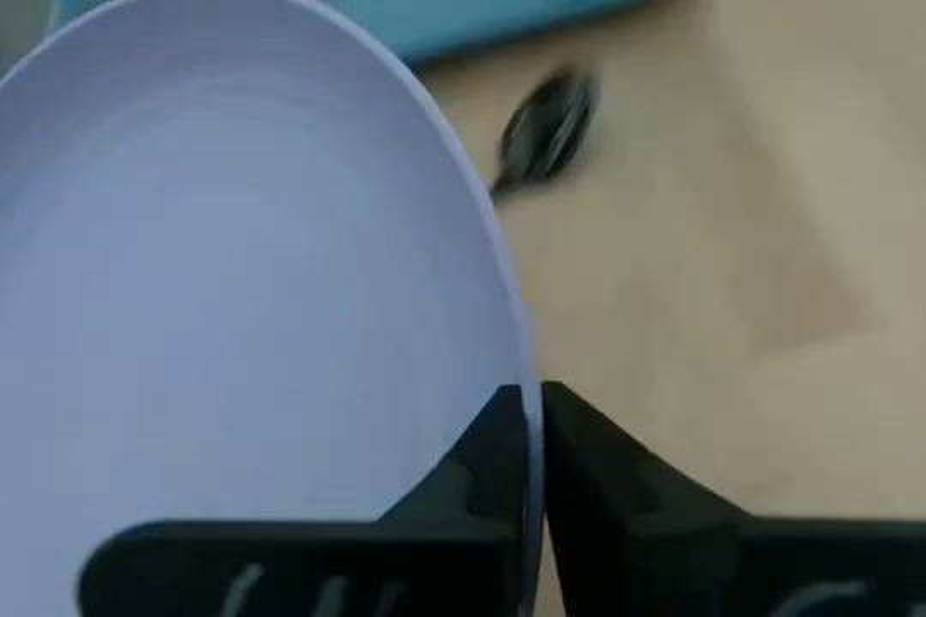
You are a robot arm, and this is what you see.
I want to know how far the plate is from the camera. Answer in cm. Answer in a sentence. Answer: The distance between the lens and the plate is 15.8 centimeters.
So how far away from us is the black spoon in this picture in cm? Answer in a sentence. Answer: In camera coordinates, the black spoon has a depth of 25.9 centimeters.
What is the longest measurement of the black spoon in cm? Answer in a sentence. Answer: The true length of the black spoon, not its pixel size, is 6.3 centimeters.
